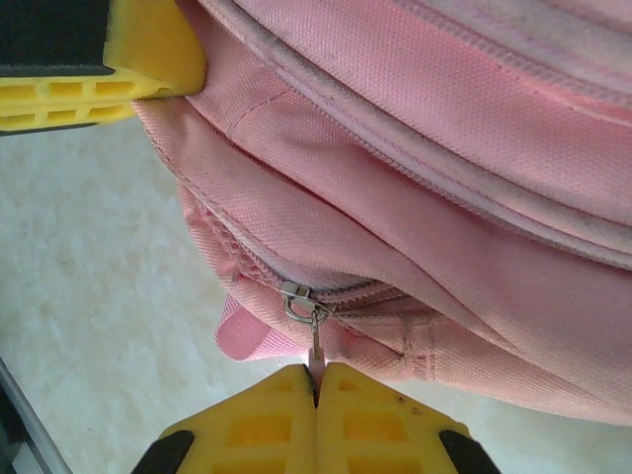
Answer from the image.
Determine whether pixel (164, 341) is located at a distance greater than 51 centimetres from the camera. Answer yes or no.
No.

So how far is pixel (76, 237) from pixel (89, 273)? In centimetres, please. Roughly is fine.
3

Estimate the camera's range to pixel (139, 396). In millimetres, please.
218

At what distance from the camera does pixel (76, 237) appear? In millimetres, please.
254

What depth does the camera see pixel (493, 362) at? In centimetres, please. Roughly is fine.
10

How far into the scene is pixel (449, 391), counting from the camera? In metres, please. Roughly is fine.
0.15

